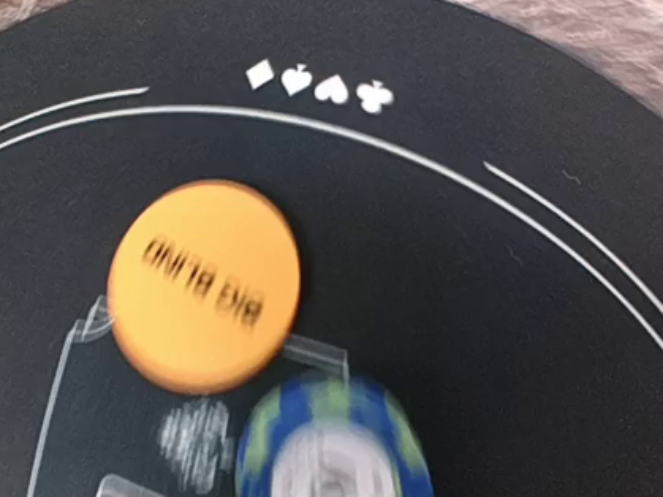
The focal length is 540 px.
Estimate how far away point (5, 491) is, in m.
0.125
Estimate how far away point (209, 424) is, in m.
0.126
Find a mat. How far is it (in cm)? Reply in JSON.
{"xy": [570, 304], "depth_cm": 12.5}
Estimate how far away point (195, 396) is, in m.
0.127
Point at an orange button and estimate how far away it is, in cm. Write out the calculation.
Position in the image: (206, 284)
Endpoints: (204, 181), (204, 393)
Size in pixels = 393 - 181 = 212 px
True size: about 5.3 cm
Depth = focal length * true size / size in pixels = 540 * 5.3 / 212 = 13.5 cm
